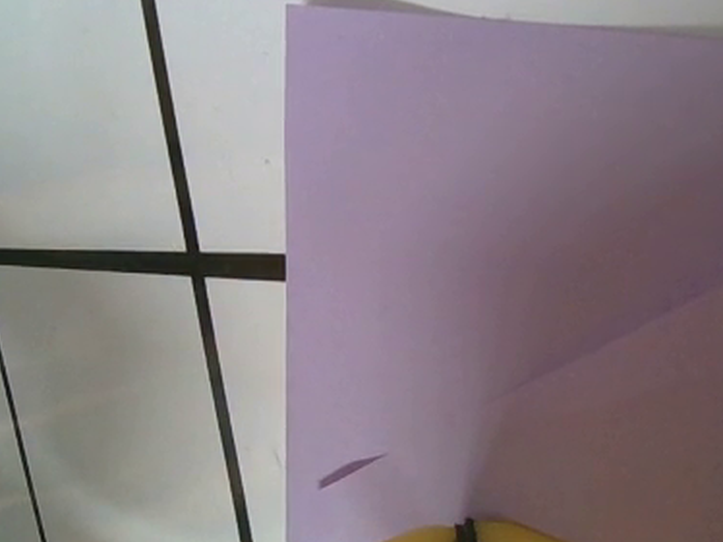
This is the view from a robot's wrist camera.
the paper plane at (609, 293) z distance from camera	7.1 cm
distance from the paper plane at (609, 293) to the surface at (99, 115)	10.0 cm
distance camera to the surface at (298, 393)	11.0 cm
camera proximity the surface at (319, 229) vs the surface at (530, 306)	the surface at (530, 306)
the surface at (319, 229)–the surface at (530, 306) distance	3.3 cm
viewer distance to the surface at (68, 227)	15.6 cm
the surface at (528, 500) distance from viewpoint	8.3 cm
